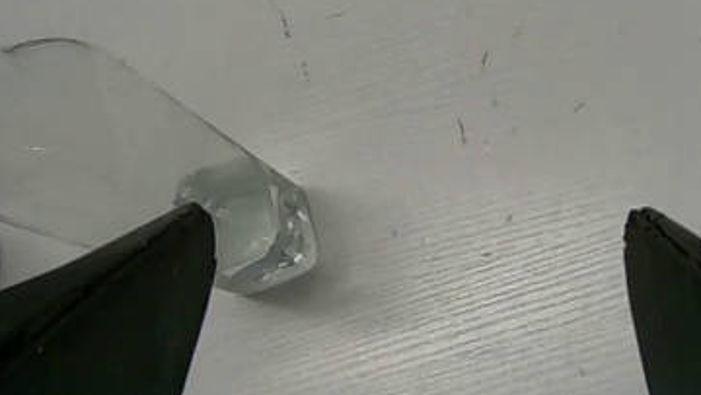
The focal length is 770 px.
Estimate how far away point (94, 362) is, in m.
0.099
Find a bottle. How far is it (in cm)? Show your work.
Pixel: (67, 146)
Endpoints: (23, 227), (93, 47)
Size in pixels = sqrt((93 - 23)^2 + (227 - 47)^2) = 193 px
Physical size: about 6.5 cm
Depth = focal length * physical size / size in pixels = 770 * 6.5 / 193 = 25.9 cm
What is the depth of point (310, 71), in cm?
45.1
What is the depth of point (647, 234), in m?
0.135
